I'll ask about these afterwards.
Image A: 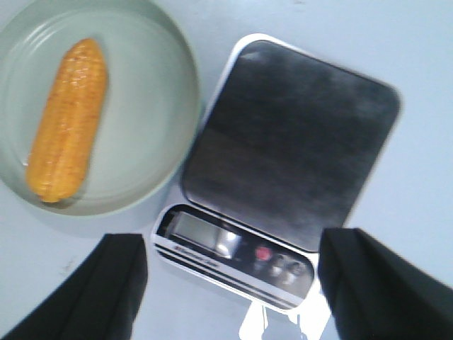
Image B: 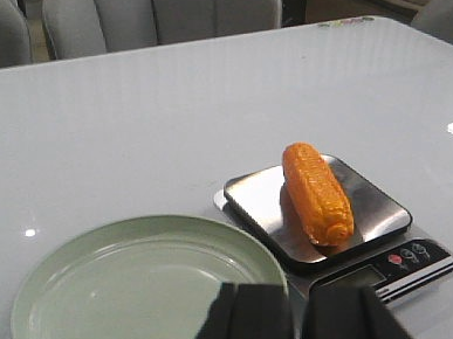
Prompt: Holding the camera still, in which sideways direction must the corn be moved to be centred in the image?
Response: Left.

